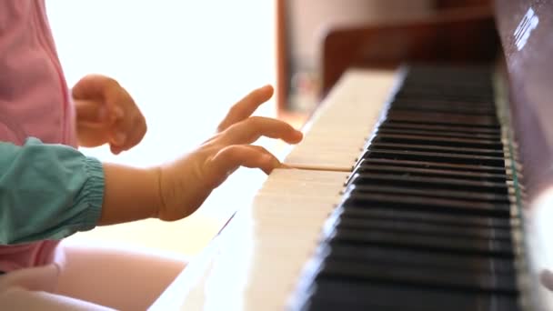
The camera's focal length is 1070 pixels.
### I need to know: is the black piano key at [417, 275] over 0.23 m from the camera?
yep

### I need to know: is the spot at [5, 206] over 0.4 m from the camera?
yep

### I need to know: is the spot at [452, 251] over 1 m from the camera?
nope

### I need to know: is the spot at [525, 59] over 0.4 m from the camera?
yep

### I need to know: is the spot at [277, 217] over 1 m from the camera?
nope

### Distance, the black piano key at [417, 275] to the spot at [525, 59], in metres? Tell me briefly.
The black piano key at [417, 275] and the spot at [525, 59] are 0.191 m apart.

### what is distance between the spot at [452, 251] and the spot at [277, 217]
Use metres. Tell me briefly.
Between the spot at [452, 251] and the spot at [277, 217], the distance is 0.094 m.

